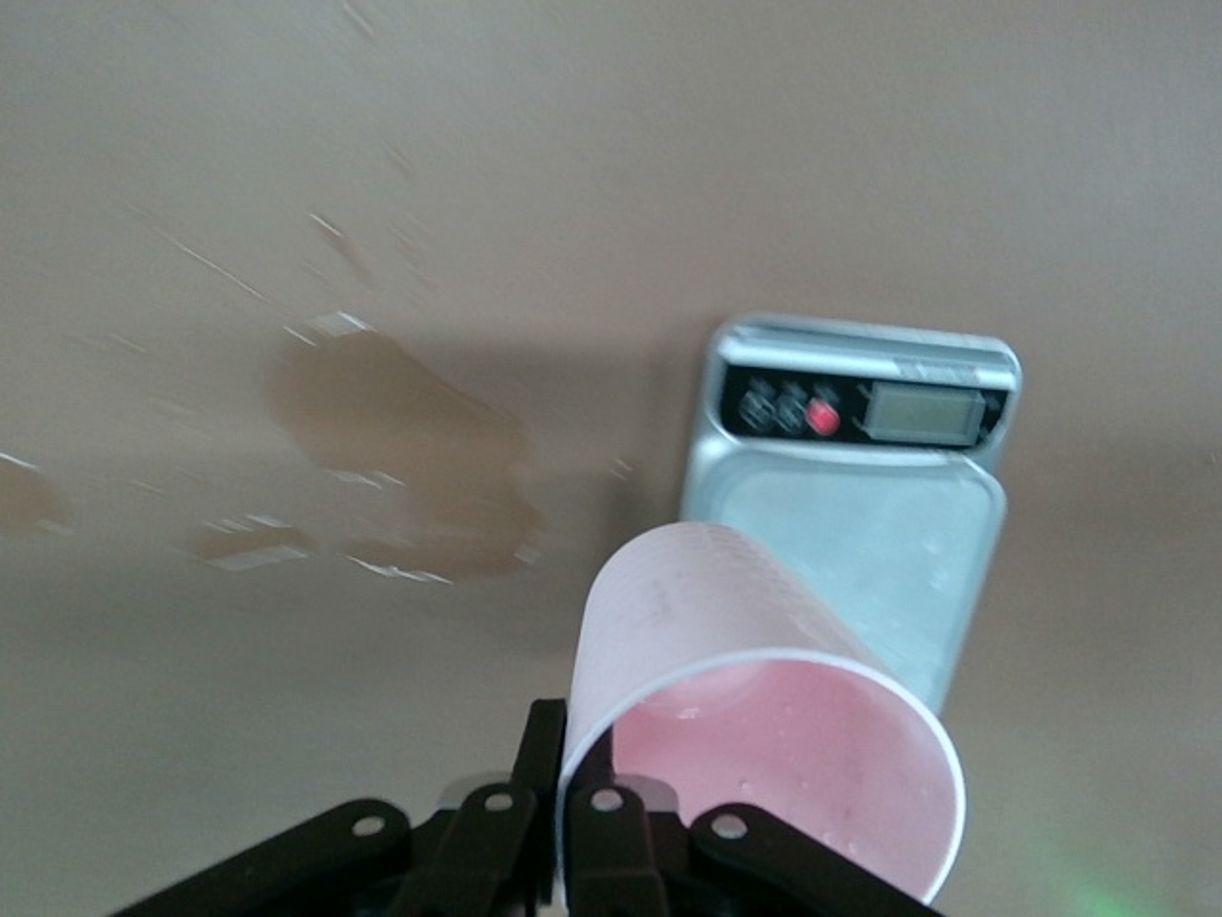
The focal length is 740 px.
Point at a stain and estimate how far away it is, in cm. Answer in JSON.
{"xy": [371, 415], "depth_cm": 29.0}
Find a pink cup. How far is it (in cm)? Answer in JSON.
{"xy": [736, 688], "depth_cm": 21.3}
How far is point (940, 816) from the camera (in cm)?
14.4
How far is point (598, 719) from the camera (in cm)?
13.2
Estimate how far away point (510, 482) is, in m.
0.314
